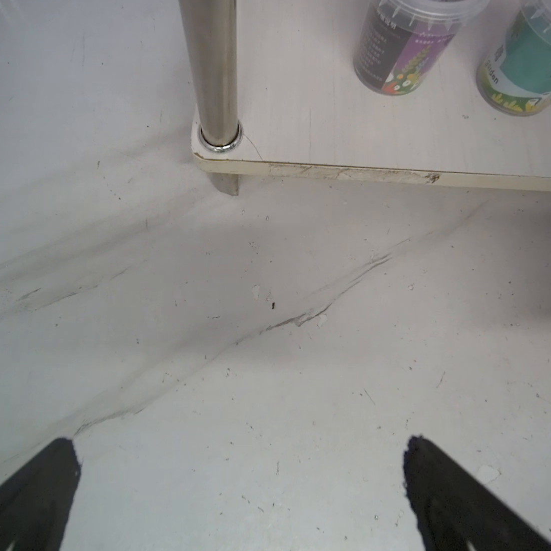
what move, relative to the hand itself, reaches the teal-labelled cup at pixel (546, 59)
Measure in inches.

right: 7.1 in / up: 4.0 in / forward: 6.7 in

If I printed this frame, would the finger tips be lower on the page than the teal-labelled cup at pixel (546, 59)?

yes

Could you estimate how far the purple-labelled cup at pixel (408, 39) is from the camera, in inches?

approximately 8.0 in

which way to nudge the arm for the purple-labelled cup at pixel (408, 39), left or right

right

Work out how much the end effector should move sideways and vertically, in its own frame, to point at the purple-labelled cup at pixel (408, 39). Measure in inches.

right: 3.9 in / up: 4.4 in

